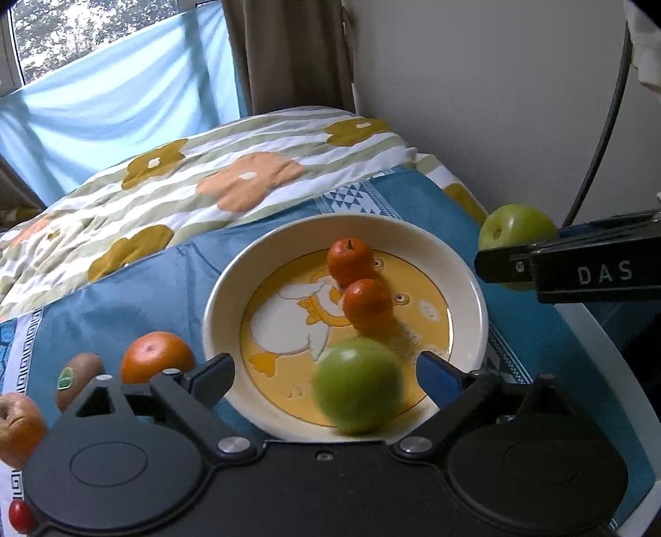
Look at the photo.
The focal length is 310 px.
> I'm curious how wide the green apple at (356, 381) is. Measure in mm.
Approx. 53 millimeters
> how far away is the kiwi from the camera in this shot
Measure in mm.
Approx. 194 millimeters
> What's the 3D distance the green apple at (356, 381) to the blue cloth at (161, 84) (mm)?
Approx. 1602 millimeters
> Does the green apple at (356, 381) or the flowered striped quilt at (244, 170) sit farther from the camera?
The flowered striped quilt
